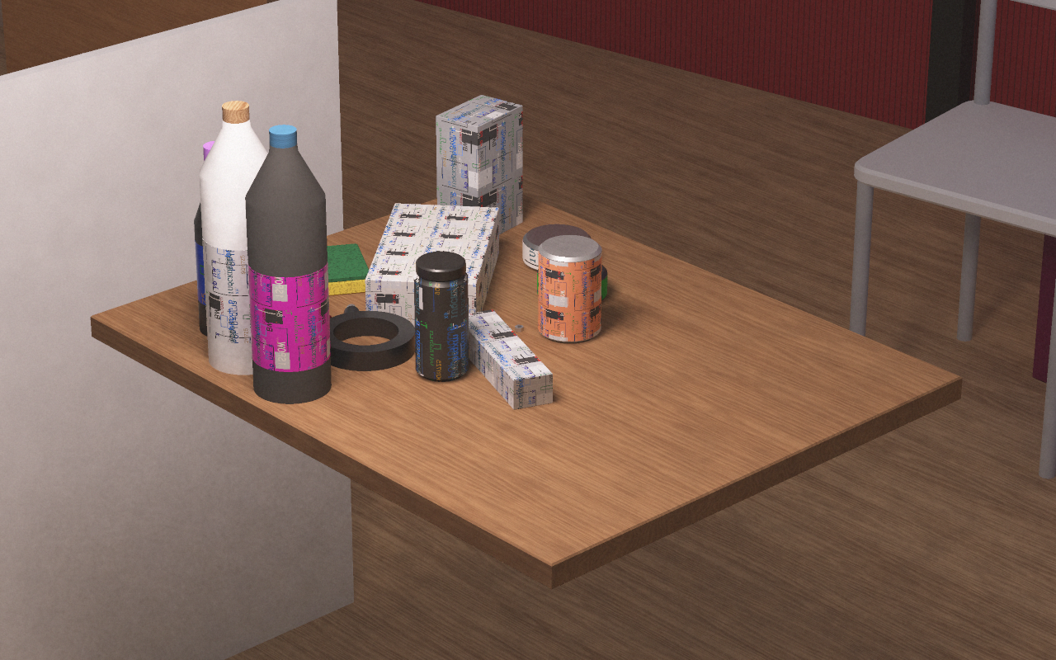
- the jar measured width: 0.2 feet
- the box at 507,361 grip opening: 0.2 feet
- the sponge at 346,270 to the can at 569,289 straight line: 1.0 feet
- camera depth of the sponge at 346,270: 11.3 feet
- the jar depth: 10.5 feet
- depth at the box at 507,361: 10.5 feet
